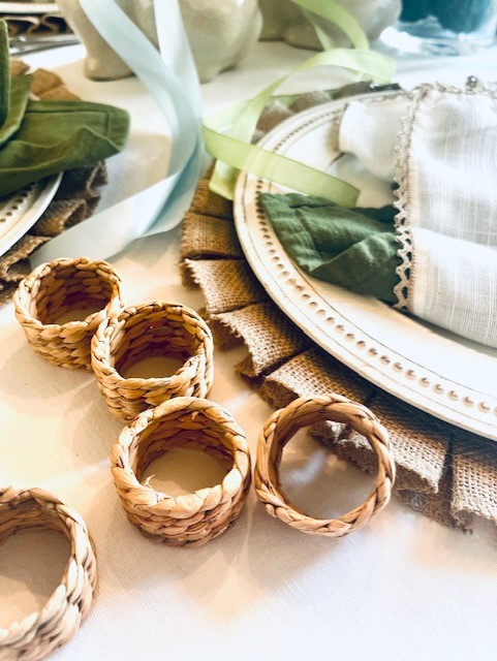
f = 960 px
<question>Estimate the braided straw ring at (191, 436)'s real width, not how big it looks in the image. Give it in millimeters.</question>
<answer>53 millimetres.</answer>
<question>How far off is the braided straw ring at (191, 436) from whoever took this picture in millimeters?</question>
<answer>396 millimetres.</answer>
